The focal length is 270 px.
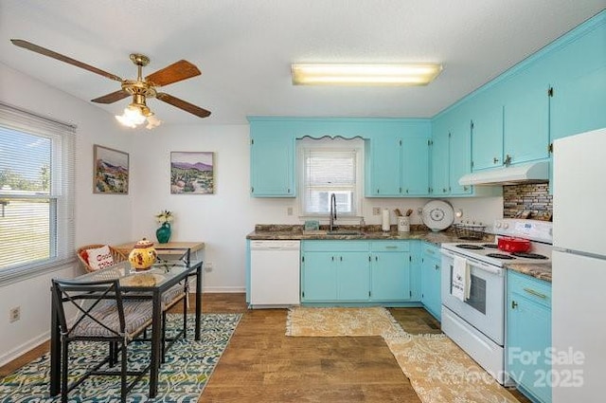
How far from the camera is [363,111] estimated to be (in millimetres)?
3346

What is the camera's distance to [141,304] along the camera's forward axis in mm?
2156

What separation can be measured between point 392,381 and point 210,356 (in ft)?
4.96

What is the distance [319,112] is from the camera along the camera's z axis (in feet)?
11.1

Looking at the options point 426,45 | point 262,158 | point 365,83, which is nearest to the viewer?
point 426,45

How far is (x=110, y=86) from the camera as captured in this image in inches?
106

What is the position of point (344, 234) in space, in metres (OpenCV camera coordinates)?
(0.54, 0.44, 3.54)

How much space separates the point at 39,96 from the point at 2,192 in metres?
0.96

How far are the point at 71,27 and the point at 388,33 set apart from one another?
6.89 ft

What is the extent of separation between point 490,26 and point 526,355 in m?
2.18

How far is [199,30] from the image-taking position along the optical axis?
1.79 metres

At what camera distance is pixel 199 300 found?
2.63 metres

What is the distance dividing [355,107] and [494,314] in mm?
2435

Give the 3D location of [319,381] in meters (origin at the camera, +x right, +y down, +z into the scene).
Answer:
(0.12, 1.35, 2.03)

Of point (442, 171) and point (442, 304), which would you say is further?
point (442, 171)

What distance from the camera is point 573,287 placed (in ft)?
4.40

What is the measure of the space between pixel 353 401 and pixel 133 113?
2.47 metres

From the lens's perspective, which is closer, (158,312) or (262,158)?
(158,312)

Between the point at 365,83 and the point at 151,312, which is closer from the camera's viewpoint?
the point at 151,312

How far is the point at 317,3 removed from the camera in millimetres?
1540

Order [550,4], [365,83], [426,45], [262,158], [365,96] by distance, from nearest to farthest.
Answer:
[550,4] → [426,45] → [365,83] → [365,96] → [262,158]

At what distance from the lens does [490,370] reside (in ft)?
6.77

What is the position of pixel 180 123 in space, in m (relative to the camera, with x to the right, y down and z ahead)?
(-1.79, -1.13, 3.93)
